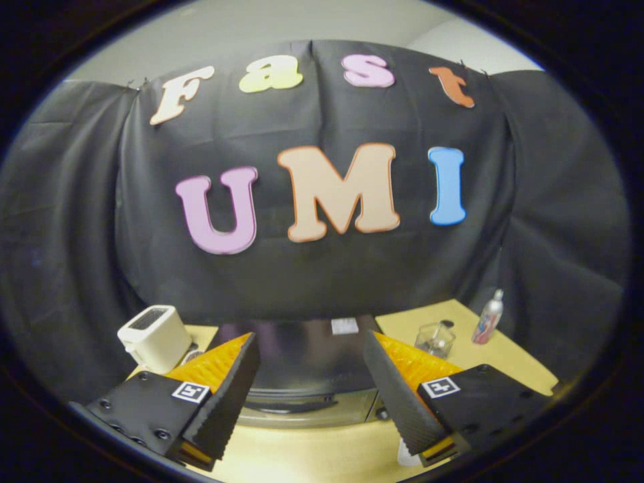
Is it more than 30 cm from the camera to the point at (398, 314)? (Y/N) Y
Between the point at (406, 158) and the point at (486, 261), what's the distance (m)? about 0.594 m
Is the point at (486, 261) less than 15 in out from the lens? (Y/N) N
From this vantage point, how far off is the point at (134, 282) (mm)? about 682 mm
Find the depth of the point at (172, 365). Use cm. about 38.8 cm
